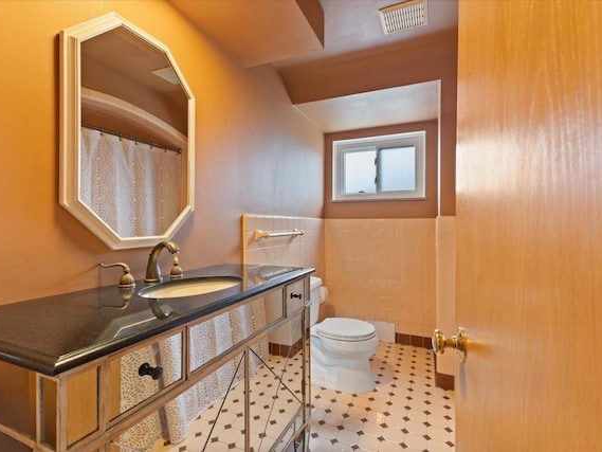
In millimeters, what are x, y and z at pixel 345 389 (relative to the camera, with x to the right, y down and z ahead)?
(298, 1088, 1952)

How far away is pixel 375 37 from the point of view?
1.94 metres

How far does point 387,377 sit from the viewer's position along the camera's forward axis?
2.13 meters

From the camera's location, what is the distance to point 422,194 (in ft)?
9.05

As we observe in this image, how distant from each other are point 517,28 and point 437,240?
188 centimetres

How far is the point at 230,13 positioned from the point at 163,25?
0.30 m

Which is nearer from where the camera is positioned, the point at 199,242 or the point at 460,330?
the point at 460,330

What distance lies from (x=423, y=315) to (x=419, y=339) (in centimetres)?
21

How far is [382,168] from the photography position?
300 centimetres

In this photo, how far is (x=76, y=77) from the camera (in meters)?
0.96

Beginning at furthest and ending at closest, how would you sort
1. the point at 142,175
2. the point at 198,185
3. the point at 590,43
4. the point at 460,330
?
the point at 198,185
the point at 142,175
the point at 460,330
the point at 590,43

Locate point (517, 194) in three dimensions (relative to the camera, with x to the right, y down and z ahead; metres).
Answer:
(0.28, -0.04, 0.37)

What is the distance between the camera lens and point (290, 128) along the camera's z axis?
238 centimetres

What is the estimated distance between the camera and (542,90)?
31 centimetres

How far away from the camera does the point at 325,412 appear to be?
5.73ft

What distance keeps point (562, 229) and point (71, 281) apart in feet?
4.03

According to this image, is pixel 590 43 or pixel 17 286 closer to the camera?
pixel 590 43

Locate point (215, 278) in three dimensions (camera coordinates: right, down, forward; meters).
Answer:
(-0.38, 0.24, 1.32)

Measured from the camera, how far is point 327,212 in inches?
121

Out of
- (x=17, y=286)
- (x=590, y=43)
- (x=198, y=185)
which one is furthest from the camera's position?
(x=198, y=185)

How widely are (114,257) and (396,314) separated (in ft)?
7.80

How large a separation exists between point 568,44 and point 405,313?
107 inches

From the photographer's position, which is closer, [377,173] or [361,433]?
[361,433]
